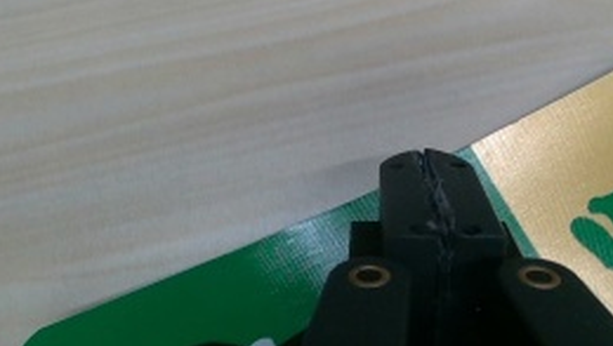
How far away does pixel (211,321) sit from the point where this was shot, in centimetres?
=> Approximately 11.4 cm.
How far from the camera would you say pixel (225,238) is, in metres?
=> I'd say 0.120 m.
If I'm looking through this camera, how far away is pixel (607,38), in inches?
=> 4.8 in.
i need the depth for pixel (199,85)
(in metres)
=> Looks like 0.137 m.
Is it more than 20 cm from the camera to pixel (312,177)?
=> no
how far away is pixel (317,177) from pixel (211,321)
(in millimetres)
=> approx 39 mm
